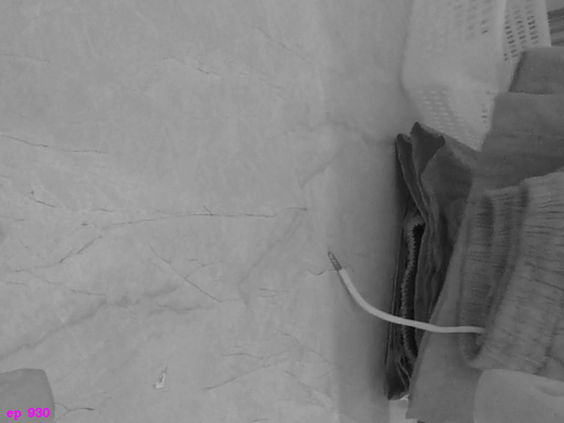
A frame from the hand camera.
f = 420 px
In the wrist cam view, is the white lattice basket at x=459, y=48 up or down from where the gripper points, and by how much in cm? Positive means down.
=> -5.5
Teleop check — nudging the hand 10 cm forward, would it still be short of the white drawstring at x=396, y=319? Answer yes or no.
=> Yes
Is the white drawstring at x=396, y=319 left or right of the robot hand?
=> right
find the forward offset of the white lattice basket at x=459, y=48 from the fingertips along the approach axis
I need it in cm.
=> 35.5
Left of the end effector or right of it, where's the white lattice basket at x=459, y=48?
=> right
